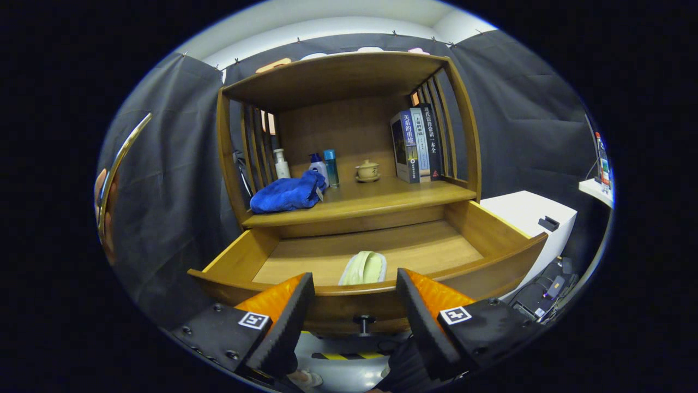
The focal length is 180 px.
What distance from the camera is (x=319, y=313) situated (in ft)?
0.57

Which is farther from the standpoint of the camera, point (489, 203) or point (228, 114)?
point (489, 203)

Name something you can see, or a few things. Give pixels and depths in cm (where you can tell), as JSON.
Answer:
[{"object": "white box", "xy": [531, 216]}, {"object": "countertop", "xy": [392, 194], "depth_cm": 43.6}, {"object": "small lidded cup", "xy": [367, 170], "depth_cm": 59.8}, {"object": "spray bottle", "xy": [317, 162], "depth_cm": 60.1}, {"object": "white bottle", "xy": [281, 164], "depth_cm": 58.2}, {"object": "crumpled blue cloth", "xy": [288, 194], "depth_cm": 39.8}]

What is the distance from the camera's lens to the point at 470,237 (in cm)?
33.8

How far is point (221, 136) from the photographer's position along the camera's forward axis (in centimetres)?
29.4

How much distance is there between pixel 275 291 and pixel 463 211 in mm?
411

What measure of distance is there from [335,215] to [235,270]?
25.8cm

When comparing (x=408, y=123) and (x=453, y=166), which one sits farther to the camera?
(x=408, y=123)

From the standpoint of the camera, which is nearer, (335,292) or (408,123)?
(335,292)

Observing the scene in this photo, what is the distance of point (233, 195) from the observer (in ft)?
1.15

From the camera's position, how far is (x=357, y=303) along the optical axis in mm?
164

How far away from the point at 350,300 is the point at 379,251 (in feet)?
0.82

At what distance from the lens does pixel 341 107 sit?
60.6cm

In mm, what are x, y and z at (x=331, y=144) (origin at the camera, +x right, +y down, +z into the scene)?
(-86, -263, 660)

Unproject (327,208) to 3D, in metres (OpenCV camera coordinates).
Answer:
(-0.058, 0.013, 0.398)

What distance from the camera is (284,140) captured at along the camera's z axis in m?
0.65

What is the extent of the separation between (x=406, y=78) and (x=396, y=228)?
21.11 inches

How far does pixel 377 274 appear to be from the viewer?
29.8cm
